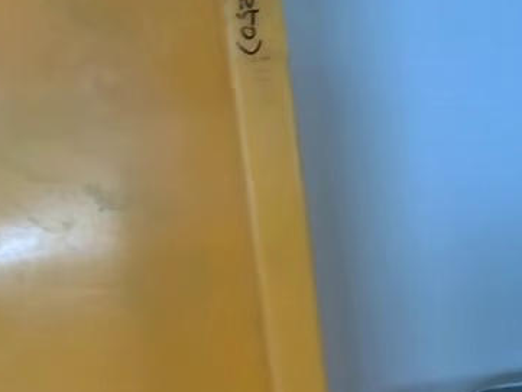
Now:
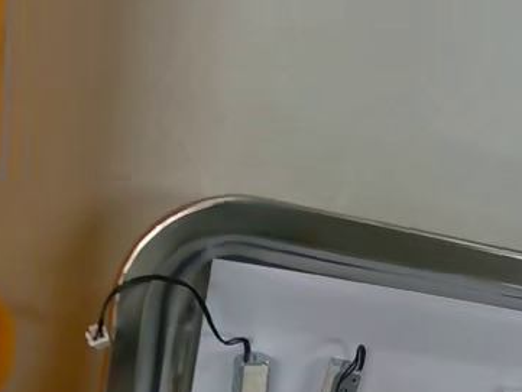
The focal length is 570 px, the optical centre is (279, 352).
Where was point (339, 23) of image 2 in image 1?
[506, 224]
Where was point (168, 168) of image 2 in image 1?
[405, 372]
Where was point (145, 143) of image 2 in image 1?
[383, 361]
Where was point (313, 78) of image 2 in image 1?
[498, 270]
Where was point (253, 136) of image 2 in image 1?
[464, 327]
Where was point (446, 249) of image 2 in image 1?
out of view
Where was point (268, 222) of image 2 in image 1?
out of view
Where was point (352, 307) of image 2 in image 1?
out of view
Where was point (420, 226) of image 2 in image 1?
out of view
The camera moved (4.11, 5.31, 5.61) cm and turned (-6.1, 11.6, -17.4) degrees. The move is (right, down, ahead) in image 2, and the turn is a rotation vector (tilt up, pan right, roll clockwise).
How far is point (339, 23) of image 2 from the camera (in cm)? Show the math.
In image 1: (506, 224)
Lens distortion: small
Without the rotation = (506, 224) rotated by (6.1, -11.6, 17.4) degrees = (421, 224)
Disparity in y = 224 − 23 = 201 px
Pixels from centre = 224 − 352 = -128 px
Depth = (focal length × move down − pixels from centre × move ahead) ÷ disparity = (570 × 5.31 − (-128) × 5.61) ÷ 201 = (3026.7 − (-718.08)) ÷ 201 = 3744.78 ÷ 201 = 18.6 cm
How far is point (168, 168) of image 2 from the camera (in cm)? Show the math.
In image 1: (405, 372)
Lens distortion: small
Without the rotation = (405, 372) rotated by (6.1, -11.6, 17.4) degrees = (287, 331)
Disparity in y = 331 − 168 = 163 px
Pixels from centre = 331 − 352 = -21 px
Depth = (focal length × move down − pixels from centre × move ahead) ÷ disparity = (570 × 5.31 − (-21) × 5.61) ÷ 163 = (3026.7 − (-117.81)) ÷ 163 = 3144.51 ÷ 163 = 19.3 cm
